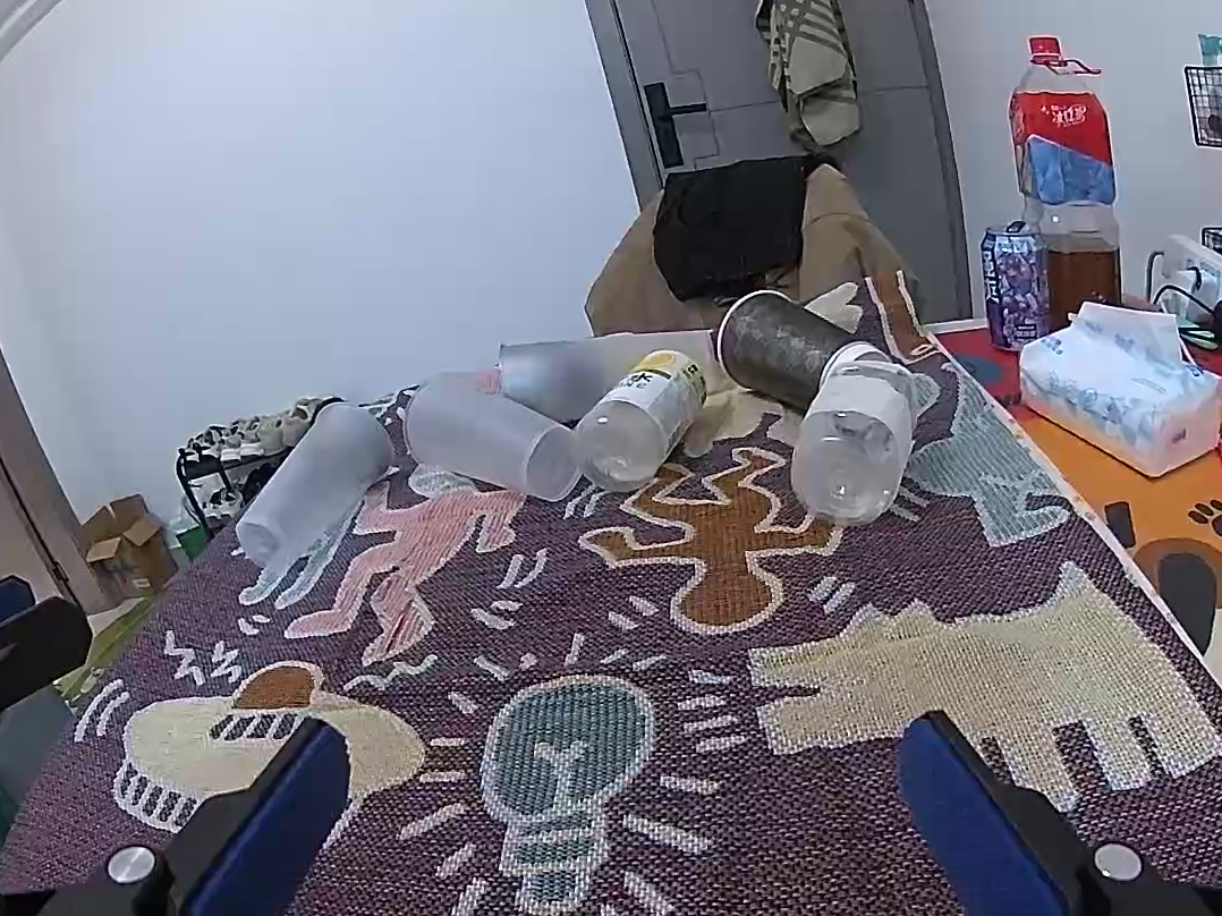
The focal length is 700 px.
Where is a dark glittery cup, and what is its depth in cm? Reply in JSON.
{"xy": [781, 352], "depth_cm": 50.7}
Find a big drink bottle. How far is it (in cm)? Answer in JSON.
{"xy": [1069, 185], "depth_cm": 48.1}
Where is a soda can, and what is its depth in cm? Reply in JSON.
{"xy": [1016, 287], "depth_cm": 52.3}
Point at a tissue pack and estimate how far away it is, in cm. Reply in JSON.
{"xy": [1126, 400], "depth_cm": 35.1}
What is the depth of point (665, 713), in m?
0.302
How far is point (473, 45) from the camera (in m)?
1.542
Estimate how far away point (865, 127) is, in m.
1.586
